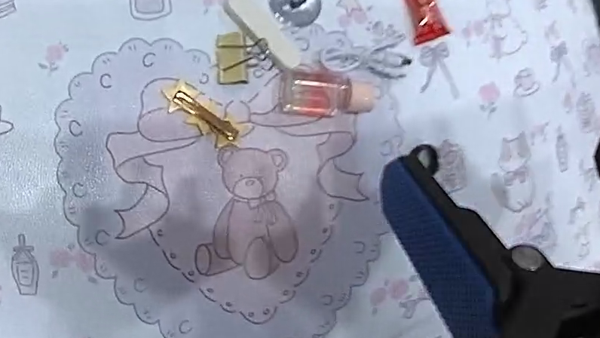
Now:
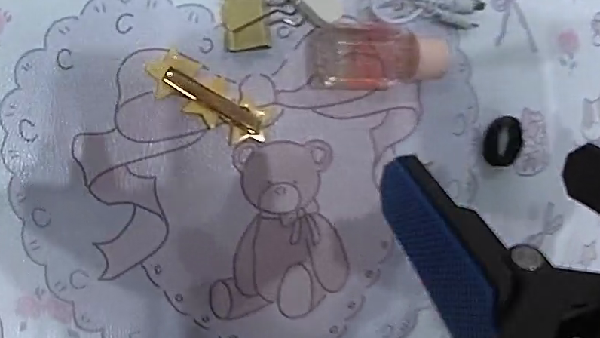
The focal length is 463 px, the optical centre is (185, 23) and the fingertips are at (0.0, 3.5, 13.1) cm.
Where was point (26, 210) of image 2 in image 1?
[69, 184]
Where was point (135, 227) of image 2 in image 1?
[146, 200]
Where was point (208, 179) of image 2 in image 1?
[199, 170]
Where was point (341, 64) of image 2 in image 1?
[297, 97]
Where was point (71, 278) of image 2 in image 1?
[96, 236]
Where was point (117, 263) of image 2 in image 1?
[131, 226]
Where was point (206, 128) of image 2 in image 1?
[200, 134]
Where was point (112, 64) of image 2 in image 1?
[138, 86]
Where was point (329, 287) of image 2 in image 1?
[282, 258]
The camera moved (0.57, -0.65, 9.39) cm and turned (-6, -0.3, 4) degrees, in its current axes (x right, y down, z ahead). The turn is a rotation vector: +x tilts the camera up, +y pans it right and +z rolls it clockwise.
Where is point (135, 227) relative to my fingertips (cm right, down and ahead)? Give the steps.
Match in image 1: (146, 200)
Lens distortion: noticeable, but triangulation still works here
Corrected for the turn = (146, 200) rotated by (6, 0.3, -4) degrees = (160, 148)
Disparity in y = 148 - 227 = -79 px
Pixels from centre = 148 - 23 = 125 px
Depth = (focal length * move down - pixels from centre * move ahead) / disparity = (463 * (-0.65) - 125 * 9.39) / (-79) = (-300.95 - 1173.75) / (-79) = -1474.7 / (-79) = 18.7 cm
Right of the camera: about -2.2 cm
Down from the camera: about 8.8 cm
From the fingertips = (right, down, depth) - fingertips = (-2.2, 8.8, 18.7) - (0.0, 3.5, 13.1) = (-2.2, 5.3, 5.6) cm
Would closing now pinch that exact spot? no
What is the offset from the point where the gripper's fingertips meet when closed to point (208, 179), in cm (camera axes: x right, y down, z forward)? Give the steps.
Match in image 1: (199, 170)
Lens distortion: small
Corrected for the turn = (199, 170) rotated by (6, 0.3, -4) degrees = (209, 117)
Disparity in y = 117 - 179 = -62 px
Pixels from centre = 117 - 23 = 94 px
Depth = (focal length * move down - pixels from centre * move ahead) / disparity = (463 * (-0.65) - 94 * 9.39) / (-62) = (-300.95 - 882.66) / (-62) = -1183.61 / (-62) = 19.1 cm
Right of the camera: about 1.0 cm
Down from the camera: about 6.7 cm
From the fingertips = (right, down, depth) - fingertips = (1.0, 6.7, 19.1) - (0.0, 3.5, 13.1) = (1.0, 3.2, 6.0) cm
Would closing now pinch that exact spot? no
